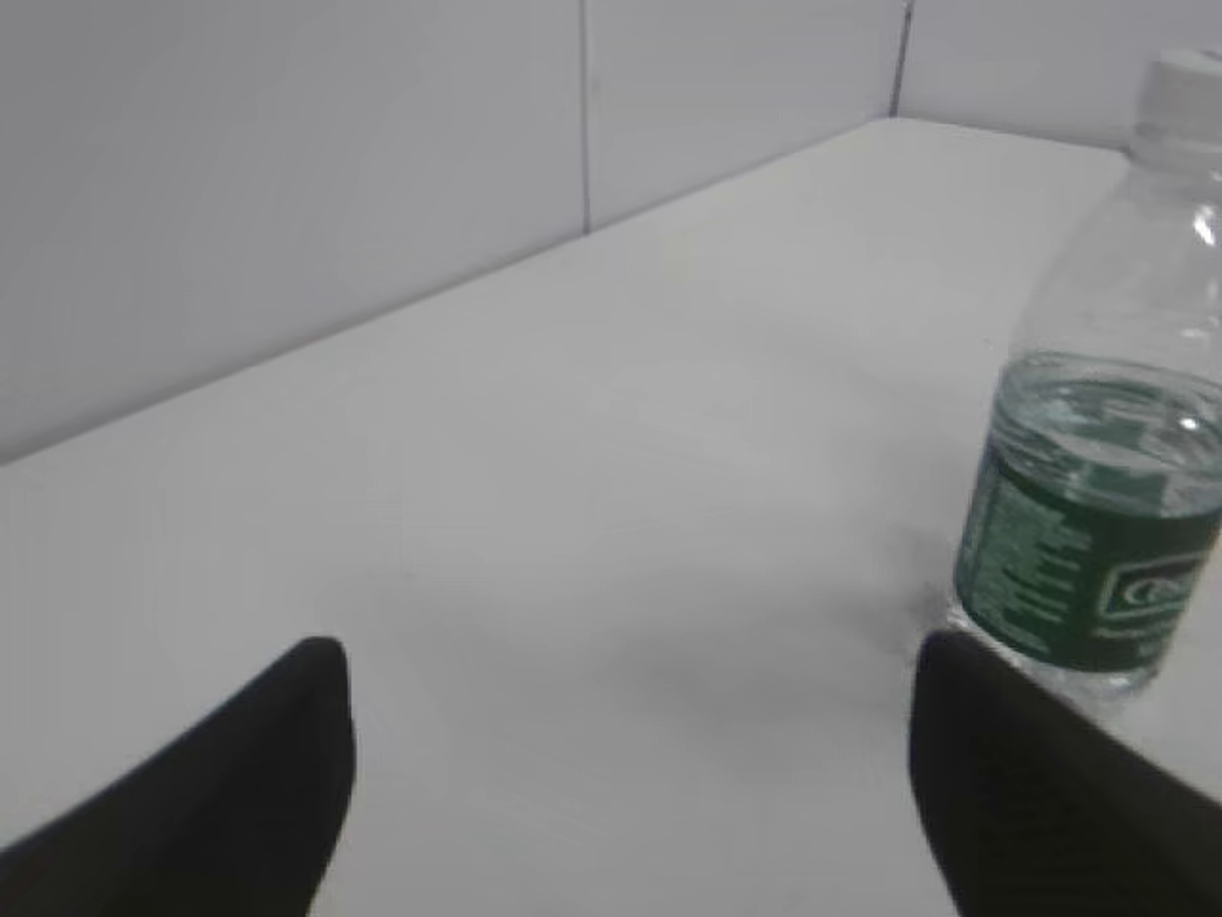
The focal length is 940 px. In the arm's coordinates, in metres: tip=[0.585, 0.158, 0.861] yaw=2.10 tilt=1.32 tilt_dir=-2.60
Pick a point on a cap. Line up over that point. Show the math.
Cap: pixel (1179, 94)
Going straight down, the gripper lands: below the picture
Offset right in the picture ~ 0.120 m
Offset up in the picture ~ 0.135 m
Picture right, in the arm's axes = (cos(yaw), sin(yaw)) = (cos(2.10), sin(2.10)) = (-0.505, 0.863)
Picture up, in the arm's axes = (-sin(yaw), cos(yaw)) = (-0.863, -0.505)
Move = offset right * picture right + offset up * picture up = 0.120 * (-0.505, 0.863) + 0.135 * (-0.863, -0.505) = (-0.177, 0.035) m
Goal = tip + move = (0.585, 0.158) + (-0.177, 0.035) = (0.408, 0.193) m
Length of the move = sqrt((-0.177)**2 + 0.035**2) = 0.180 m
Lined up before the move (within 0.02 m)? 0.180 >= 0.02, so no
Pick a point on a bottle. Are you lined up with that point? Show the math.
Bottle: pixel (1098, 516)
Going straight down, the gripper lands: below the picture
Offset right in the picture ~ 0.112 m
Offset up in the picture ~ 0.097 m
Picture right, in the arm's axes = (cos(yaw), sin(yaw)) = (cos(2.10), sin(2.10)) = (-0.505, 0.863)
Picture up, in the arm's axes = (-sin(yaw), cos(yaw)) = (-0.863, -0.505)
Move = offset right * picture right + offset up * picture up = 0.112 * (-0.505, 0.863) + 0.097 * (-0.863, -0.505) = (-0.140, 0.048) m
Goal = tip + move = (0.585, 0.158) + (-0.140, 0.048) = (0.445, 0.206) m
Length of the move = sqrt((-0.140)**2 + 0.048**2) = 0.148 m
Lined up (within 0.02 m)? 0.148 >= 0.02, so no
